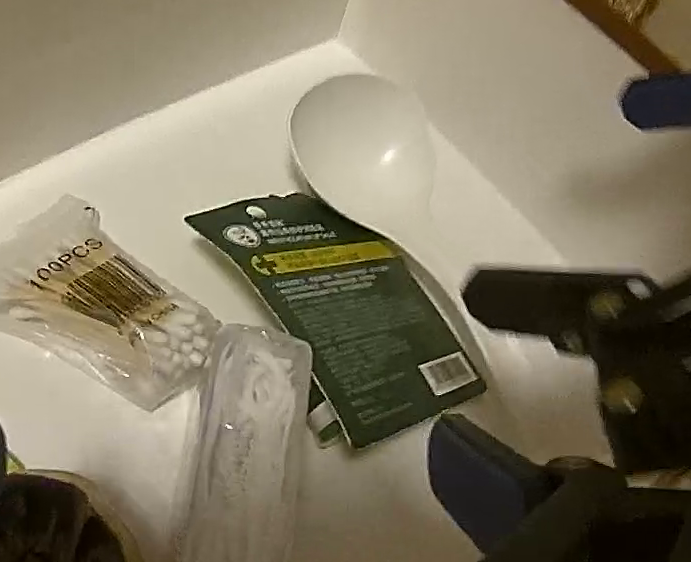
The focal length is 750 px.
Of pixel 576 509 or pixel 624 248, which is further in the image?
pixel 624 248

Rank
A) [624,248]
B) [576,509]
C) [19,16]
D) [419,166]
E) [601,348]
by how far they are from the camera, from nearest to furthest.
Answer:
1. [576,509]
2. [601,348]
3. [19,16]
4. [624,248]
5. [419,166]

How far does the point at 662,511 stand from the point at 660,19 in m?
0.691

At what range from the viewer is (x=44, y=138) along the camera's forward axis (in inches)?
11.34

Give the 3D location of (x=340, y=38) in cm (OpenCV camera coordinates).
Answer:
(0.0, -13.0, 38.9)

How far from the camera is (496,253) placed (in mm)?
343

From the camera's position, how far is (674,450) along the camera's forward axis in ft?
0.403

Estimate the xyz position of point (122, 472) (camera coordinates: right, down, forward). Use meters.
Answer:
(-0.075, 0.067, 0.243)

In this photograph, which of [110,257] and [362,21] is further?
[362,21]

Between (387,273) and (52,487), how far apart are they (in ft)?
0.525

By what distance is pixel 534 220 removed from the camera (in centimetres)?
35.4

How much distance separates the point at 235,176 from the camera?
0.325 m

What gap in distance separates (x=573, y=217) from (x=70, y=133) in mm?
228

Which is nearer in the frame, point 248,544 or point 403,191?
point 248,544

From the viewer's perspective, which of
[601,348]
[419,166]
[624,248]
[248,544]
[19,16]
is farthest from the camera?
[419,166]

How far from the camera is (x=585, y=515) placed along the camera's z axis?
88 mm

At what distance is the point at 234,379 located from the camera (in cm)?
21.8

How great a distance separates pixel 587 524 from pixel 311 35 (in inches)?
12.92

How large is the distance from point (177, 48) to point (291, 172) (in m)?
0.076

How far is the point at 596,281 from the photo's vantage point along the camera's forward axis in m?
0.160

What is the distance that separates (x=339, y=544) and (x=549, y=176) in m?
0.188

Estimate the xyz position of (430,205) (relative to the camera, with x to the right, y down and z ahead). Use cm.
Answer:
(4.0, -3.5, 34.8)

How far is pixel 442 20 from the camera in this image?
337 mm
